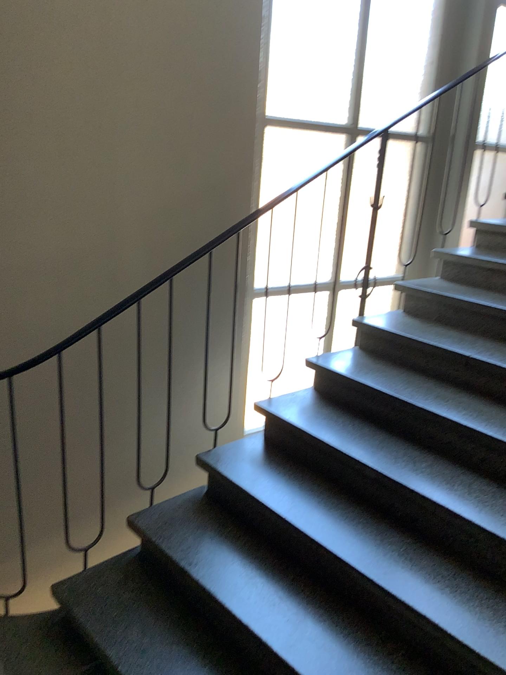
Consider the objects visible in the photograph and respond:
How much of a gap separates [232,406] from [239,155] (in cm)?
124

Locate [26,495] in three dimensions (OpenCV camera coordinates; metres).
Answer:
(-0.94, 0.69, 2.33)

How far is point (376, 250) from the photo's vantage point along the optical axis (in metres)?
3.46

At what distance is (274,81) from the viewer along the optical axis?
9.36ft

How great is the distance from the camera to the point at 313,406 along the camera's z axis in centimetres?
255

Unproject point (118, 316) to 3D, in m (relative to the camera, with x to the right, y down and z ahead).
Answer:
(-0.57, -0.06, 2.38)

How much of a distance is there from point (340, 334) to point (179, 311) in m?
1.18

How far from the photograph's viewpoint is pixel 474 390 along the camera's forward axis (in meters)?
2.38

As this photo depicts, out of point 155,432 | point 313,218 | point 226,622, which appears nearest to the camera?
point 226,622

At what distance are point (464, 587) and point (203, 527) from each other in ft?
3.08

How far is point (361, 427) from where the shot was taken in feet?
7.80

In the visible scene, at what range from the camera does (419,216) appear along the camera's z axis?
11.9ft

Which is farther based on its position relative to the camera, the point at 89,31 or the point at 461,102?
the point at 461,102

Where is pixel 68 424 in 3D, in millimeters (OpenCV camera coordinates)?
(-785, 404, 2402)

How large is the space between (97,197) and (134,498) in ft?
4.58

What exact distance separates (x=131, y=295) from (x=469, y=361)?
4.69 feet

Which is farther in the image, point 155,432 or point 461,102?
point 461,102

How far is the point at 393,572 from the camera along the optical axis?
68.4 inches

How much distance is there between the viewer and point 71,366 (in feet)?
7.59

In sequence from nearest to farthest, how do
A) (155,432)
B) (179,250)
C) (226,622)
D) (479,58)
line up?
(226,622) → (179,250) → (155,432) → (479,58)

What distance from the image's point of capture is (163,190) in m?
2.33

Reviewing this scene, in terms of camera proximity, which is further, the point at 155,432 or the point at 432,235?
the point at 432,235

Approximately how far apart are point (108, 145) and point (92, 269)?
483mm
